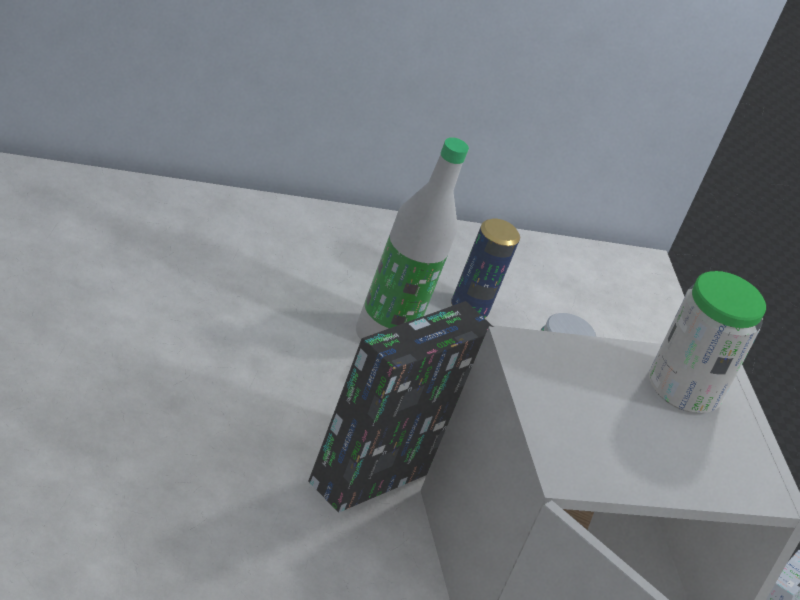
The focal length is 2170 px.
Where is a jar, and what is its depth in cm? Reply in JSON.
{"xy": [707, 342], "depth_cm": 231.9}
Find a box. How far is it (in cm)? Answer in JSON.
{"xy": [397, 405], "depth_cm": 240.2}
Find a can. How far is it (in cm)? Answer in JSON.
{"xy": [487, 265], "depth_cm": 277.5}
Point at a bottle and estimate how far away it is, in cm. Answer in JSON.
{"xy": [415, 248], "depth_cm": 262.6}
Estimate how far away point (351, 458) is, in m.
2.43
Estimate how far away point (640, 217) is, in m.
3.07
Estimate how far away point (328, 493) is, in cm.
247.7
